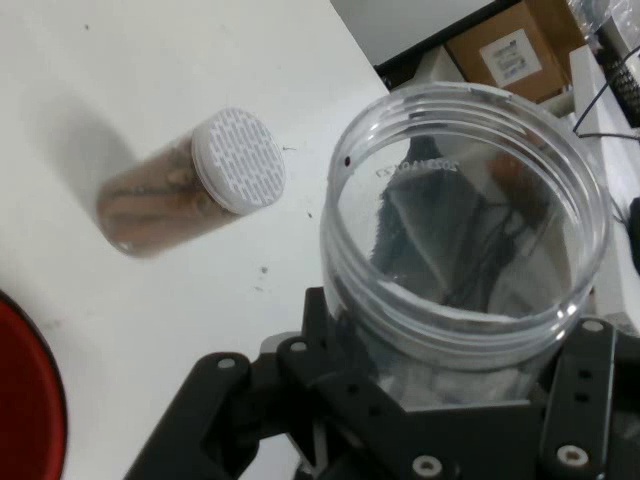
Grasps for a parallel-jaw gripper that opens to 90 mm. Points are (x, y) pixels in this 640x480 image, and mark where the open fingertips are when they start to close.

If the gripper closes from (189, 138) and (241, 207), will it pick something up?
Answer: No

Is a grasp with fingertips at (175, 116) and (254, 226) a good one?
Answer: Yes

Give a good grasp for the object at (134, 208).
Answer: [[182, 112], [248, 232]]

